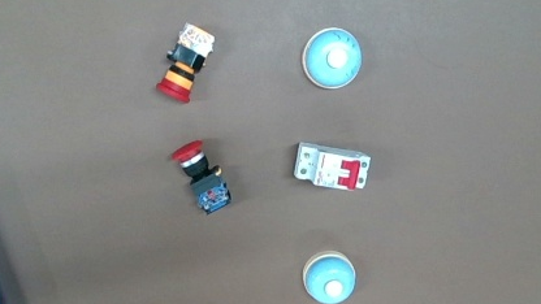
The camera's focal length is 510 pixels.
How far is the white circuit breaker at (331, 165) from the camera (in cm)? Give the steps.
Actual span ≈ 4.3 cm
Edges: (328, 187), (335, 148)
Apparent span = sqrt((335 - 328)^2 + (187 - 148)^2) = 40 px
Depth = focal length * actual span / apparent span = 510 * 4.3 / 40 = 54.8 cm
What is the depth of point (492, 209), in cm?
61.6
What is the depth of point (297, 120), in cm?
57.5
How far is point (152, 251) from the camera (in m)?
0.607
